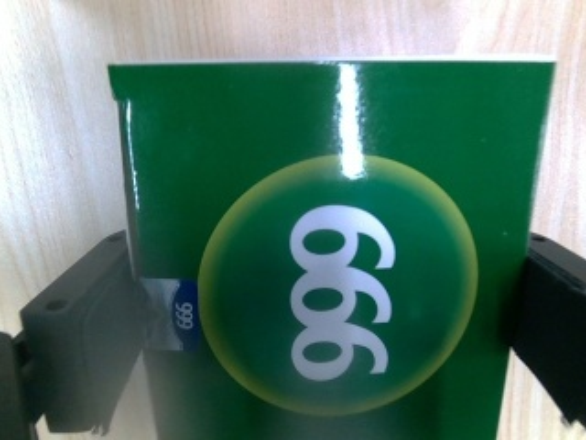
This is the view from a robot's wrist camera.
**Question:** depth of the green box at (337, 248)
A rough figure will do.
**Answer:** 7 cm or so.

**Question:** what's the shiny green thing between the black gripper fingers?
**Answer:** a green box

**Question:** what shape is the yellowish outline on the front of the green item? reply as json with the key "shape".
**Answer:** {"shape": "circle"}

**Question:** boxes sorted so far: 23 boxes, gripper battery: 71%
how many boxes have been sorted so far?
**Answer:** 23 boxes have been sorted so far.

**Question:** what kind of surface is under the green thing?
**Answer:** a light wood-grain surface

